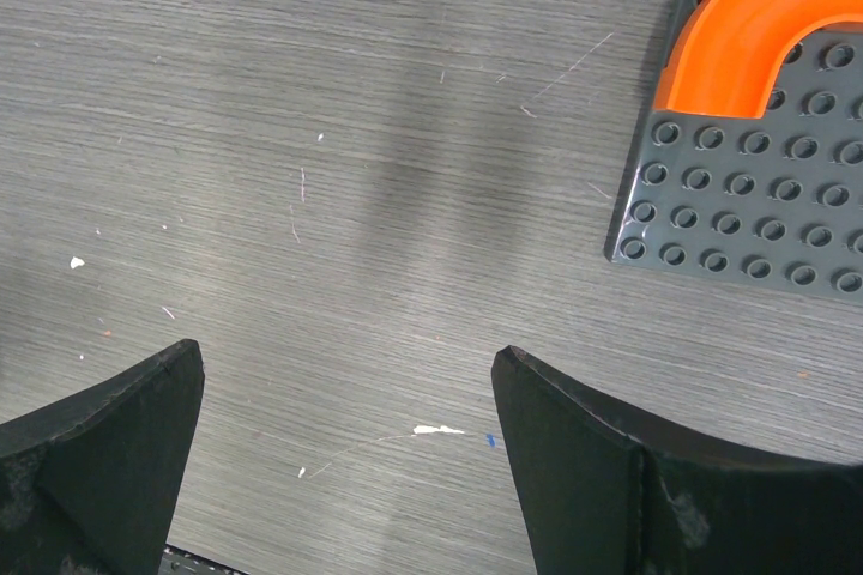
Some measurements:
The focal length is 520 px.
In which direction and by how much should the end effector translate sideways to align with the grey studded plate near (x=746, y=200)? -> Right 160 mm.
